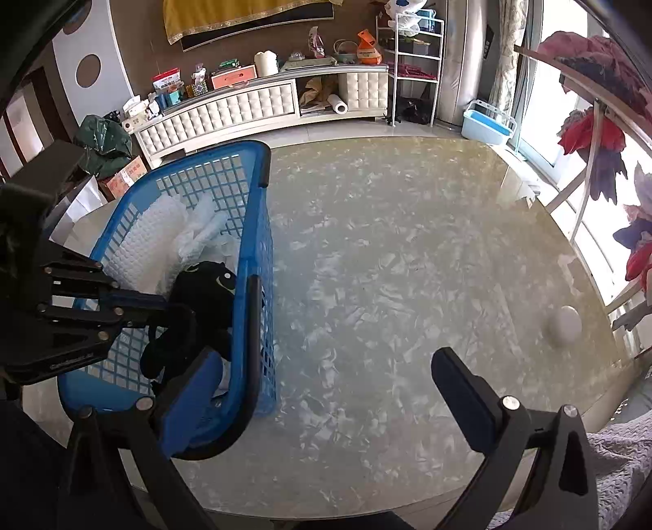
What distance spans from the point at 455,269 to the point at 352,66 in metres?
1.448

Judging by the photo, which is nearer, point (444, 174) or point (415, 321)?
point (415, 321)

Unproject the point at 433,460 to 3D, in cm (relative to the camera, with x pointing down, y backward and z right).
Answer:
(15.6, -15.8, 9.0)

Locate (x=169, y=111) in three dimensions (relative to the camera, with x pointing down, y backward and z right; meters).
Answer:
(-1.020, -1.042, -0.976)

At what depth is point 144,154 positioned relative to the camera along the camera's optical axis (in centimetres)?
120.7

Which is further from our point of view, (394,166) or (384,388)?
(394,166)

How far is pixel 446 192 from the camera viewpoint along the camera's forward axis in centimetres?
33.8

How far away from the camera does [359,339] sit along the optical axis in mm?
227

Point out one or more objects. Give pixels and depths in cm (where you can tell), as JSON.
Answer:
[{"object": "basket", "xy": [256, 228], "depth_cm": 13.8}, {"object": "grey cloth", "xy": [619, 460]}, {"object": "plush", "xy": [203, 290], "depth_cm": 16.9}, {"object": "marble table", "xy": [407, 265], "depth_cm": 26.9}]

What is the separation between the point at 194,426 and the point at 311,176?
372 mm

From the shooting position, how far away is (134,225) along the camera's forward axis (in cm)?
16.9

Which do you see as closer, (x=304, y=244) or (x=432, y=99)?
(x=304, y=244)

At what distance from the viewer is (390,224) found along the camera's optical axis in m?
0.305

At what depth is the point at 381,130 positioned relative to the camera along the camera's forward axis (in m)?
1.328

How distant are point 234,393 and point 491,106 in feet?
6.339

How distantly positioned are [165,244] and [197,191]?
0.273ft

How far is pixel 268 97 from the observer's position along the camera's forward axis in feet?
3.819

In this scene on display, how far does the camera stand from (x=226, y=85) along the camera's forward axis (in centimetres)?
102.4
